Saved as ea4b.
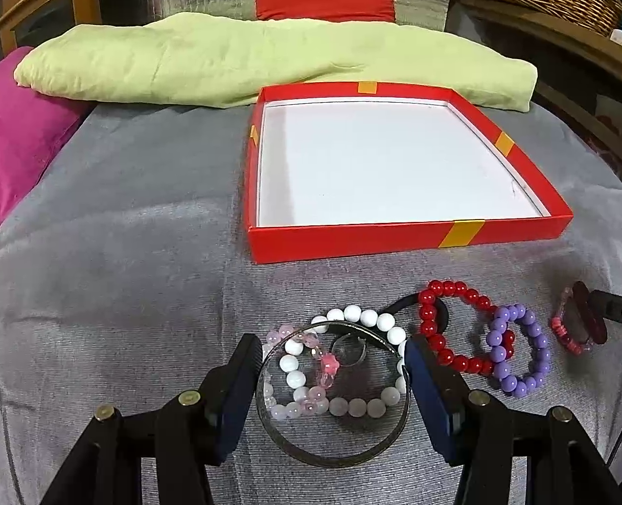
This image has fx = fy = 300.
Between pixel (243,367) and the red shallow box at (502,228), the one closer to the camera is pixel (243,367).
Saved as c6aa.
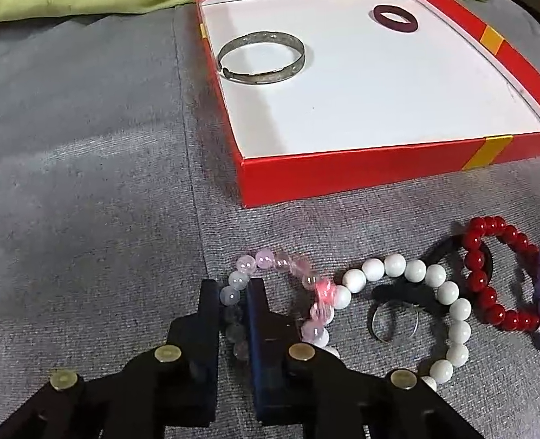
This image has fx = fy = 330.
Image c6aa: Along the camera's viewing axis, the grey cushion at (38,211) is 0.15 metres out.
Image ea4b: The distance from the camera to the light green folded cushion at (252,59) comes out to 0.35 metres.
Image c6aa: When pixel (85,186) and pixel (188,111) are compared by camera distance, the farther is pixel (188,111).
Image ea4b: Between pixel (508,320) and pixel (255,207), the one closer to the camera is pixel (508,320).
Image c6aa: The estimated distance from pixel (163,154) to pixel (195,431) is 0.14 metres.
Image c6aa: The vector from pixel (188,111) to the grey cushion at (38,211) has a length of 0.11 metres.
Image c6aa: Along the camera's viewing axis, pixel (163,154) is 0.18 metres out.
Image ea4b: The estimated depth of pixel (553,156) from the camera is 0.32 metres.
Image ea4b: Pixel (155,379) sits 0.14 metres from the camera.
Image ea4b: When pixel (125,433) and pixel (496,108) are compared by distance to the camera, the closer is pixel (125,433).
